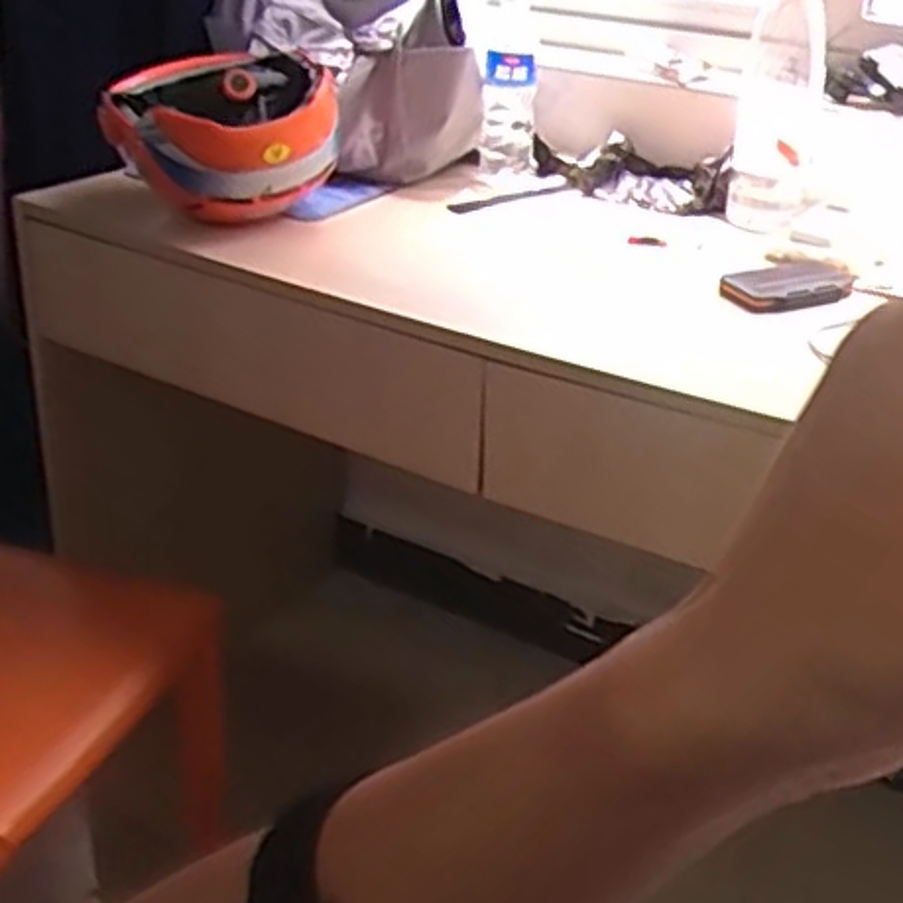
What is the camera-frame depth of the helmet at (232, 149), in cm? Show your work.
Edge pixels: (98, 122), (339, 122)
Real size across the line of sight ≈ 26.6 cm
Size in the image = 339 − 98 = 241 px
Focal length ≈ 1140 px
Depth = focal length × real size ÷ size in the image = 1140 × 26.6 ÷ 241 = 125.8 cm
